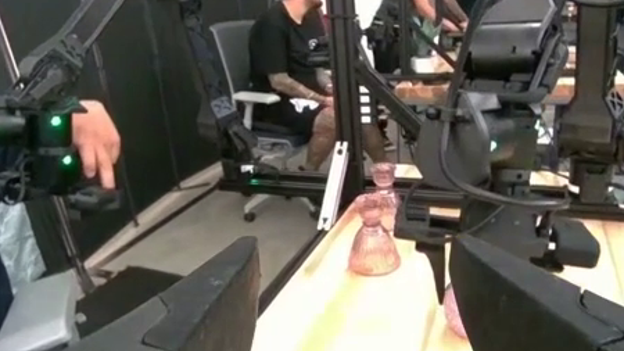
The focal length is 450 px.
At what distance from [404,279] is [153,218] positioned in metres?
2.562

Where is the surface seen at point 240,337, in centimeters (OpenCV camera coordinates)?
(-1.4, 3.1, 8.6)

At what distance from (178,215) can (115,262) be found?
0.566 m

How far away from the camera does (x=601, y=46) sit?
1.756 feet

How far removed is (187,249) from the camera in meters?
2.473

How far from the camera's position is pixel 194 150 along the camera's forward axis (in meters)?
3.364

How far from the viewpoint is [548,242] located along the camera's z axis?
0.394 meters

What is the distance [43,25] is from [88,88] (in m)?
0.422

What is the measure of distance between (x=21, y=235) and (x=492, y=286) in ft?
7.913

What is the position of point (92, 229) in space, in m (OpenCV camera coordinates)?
(-1.198, 0.296, 2.481)

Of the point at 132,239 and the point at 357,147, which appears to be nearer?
the point at 357,147

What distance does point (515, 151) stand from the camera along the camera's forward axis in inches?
14.75

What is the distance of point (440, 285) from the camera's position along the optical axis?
0.453 metres

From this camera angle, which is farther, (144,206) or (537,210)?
(144,206)

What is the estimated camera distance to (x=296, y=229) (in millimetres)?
2555

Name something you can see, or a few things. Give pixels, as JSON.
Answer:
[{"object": "seated person", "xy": [298, 63]}]

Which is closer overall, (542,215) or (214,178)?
(542,215)

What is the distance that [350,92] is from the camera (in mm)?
702
